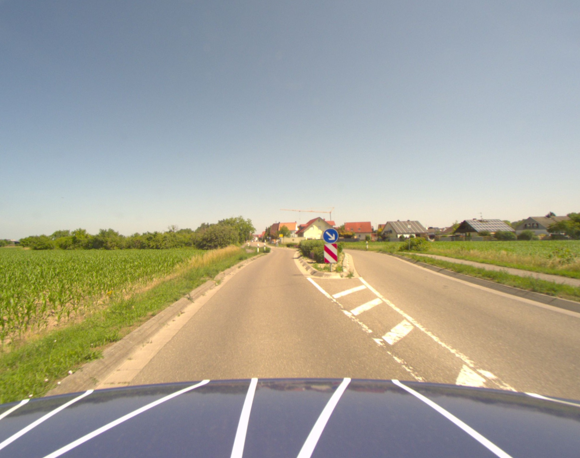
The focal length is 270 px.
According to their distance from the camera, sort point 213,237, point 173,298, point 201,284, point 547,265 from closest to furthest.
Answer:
point 173,298, point 201,284, point 547,265, point 213,237

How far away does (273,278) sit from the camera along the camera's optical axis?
446 inches

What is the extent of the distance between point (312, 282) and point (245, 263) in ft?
29.7

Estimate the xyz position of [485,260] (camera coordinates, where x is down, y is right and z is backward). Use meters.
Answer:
(2.09, 12.72, -19.96)

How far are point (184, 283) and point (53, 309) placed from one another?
4003 millimetres

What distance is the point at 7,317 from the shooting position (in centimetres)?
587

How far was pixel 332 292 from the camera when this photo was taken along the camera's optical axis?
8.34m

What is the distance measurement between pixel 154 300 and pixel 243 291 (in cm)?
282

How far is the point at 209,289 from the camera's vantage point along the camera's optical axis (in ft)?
29.2

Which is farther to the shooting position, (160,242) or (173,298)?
(160,242)

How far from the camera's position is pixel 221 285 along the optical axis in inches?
400

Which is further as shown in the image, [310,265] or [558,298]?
[310,265]

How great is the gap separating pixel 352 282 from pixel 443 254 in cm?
1872

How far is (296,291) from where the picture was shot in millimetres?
8588

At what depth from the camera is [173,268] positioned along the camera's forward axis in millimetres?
17436

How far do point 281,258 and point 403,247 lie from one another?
18.4m

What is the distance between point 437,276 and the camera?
11949 mm

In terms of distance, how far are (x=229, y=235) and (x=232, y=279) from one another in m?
57.7

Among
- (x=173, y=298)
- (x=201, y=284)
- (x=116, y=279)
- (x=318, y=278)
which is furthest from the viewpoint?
(x=116, y=279)

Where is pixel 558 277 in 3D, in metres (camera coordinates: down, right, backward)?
(1.93, 10.27, -12.08)

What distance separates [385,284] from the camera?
9.79 meters

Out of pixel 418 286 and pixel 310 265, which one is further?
pixel 310 265

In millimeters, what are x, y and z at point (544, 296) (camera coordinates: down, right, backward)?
(1639, 6002, -7385)
